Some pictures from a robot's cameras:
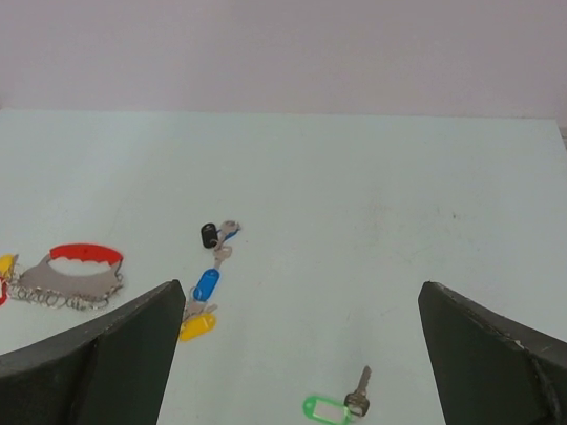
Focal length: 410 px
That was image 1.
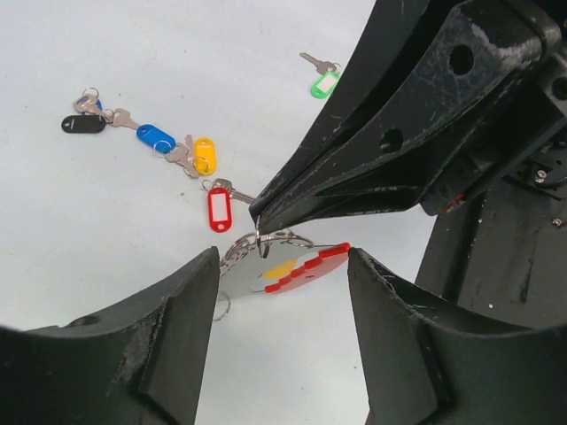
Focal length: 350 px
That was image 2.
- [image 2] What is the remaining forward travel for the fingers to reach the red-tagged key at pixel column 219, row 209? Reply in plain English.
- 14.4 cm from the fingertips.
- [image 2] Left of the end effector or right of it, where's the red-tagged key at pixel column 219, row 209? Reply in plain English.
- Left, as far as I can tell.
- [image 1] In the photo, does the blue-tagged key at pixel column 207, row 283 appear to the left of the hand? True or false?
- true
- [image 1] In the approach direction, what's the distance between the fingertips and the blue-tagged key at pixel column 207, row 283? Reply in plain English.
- Estimated 20.4 cm.
